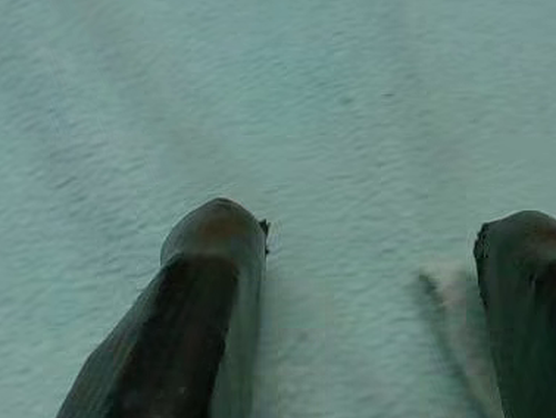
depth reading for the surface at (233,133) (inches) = 5
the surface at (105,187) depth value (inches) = 5
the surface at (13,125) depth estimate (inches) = 5
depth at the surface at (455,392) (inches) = 4
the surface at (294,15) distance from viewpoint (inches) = 6
